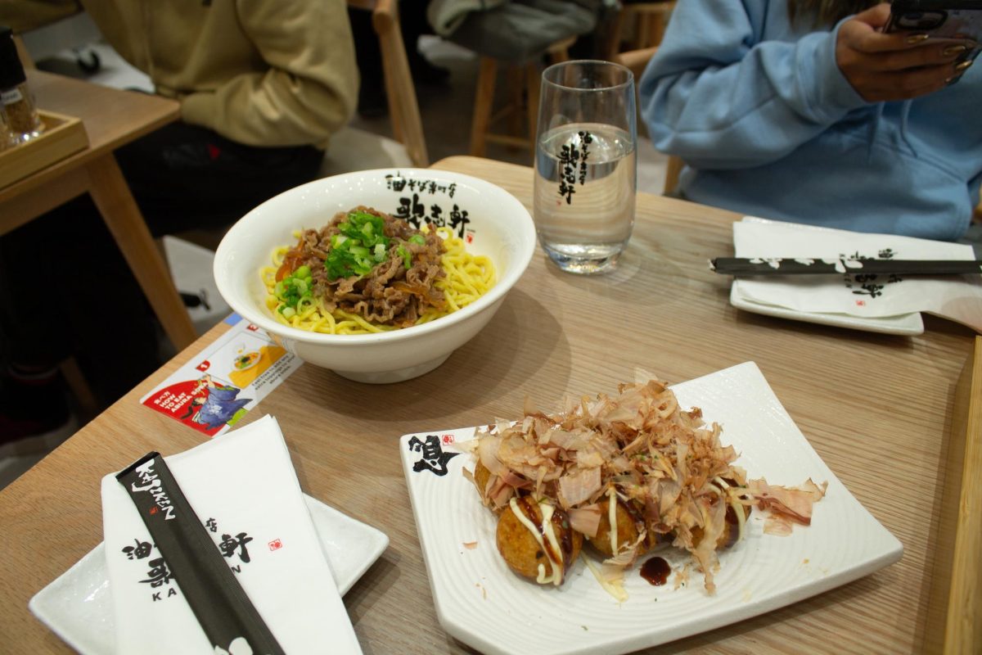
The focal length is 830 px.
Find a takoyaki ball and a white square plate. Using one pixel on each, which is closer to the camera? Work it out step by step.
Takoyaki ball: at (527, 542), depth ~ 39.8 cm
White square plate: at (831, 319), depth ~ 55.0 cm
Compare the depths: 39.8 < 55.0
Closer: takoyaki ball
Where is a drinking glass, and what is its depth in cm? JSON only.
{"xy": [585, 164], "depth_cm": 56.4}
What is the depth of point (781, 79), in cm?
67.5
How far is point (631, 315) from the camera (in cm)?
58.1
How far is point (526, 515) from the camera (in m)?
0.404
